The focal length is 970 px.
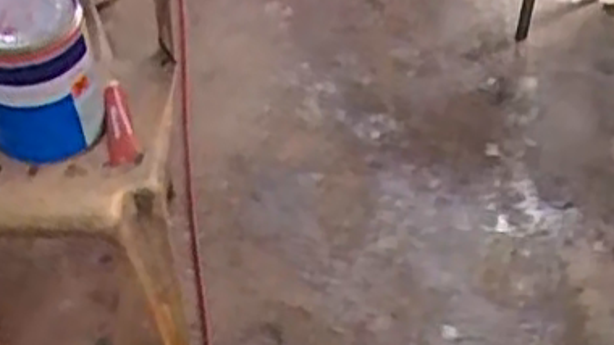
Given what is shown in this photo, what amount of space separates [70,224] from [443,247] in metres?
0.642

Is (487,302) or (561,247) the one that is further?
(561,247)

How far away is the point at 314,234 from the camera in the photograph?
1.717m

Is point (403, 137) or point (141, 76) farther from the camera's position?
point (403, 137)

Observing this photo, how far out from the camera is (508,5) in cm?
213.0

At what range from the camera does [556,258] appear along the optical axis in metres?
1.779

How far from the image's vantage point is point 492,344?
5.121ft

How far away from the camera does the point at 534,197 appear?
5.797 feet

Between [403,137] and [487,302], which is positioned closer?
[487,302]

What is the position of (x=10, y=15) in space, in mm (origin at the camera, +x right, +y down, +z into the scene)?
(-397, -210, 1339)

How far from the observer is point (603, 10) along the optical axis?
220.2 centimetres

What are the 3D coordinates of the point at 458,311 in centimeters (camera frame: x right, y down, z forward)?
(25.2, 23.3, 158.5)

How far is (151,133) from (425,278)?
0.522m

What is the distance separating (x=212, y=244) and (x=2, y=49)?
61.0cm

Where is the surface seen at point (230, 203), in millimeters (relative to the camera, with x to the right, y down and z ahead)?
(-140, 59, 1788)

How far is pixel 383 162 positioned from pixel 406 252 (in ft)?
0.939

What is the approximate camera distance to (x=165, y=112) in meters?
1.435

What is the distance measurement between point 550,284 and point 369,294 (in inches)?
12.72

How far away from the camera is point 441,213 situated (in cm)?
186.2

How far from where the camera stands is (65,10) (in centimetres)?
128.0

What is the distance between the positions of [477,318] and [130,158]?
2.064ft
